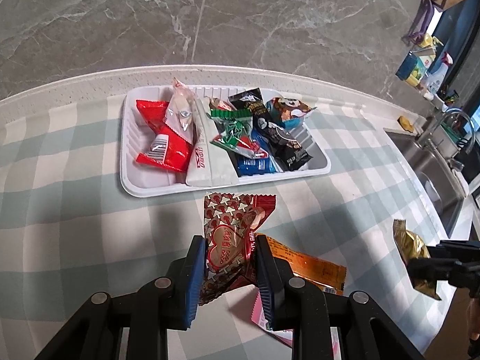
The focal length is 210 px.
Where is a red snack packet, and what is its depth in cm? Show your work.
Pixel: (232, 216)
Edges: (236, 288), (240, 194)
Span in the image = √((240 − 236)² + (288 − 194)²) = 94 px
Real span ≈ 5.6 cm
Distance = focal length × real span / span in the image = 210 × 5.6 / 94 = 12.5 cm
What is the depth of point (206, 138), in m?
0.23
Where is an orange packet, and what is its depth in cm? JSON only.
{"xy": [326, 274], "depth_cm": 20.8}
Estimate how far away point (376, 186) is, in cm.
33.6
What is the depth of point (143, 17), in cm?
20.5
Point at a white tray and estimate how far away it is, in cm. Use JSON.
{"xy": [142, 180], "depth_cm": 22.7}
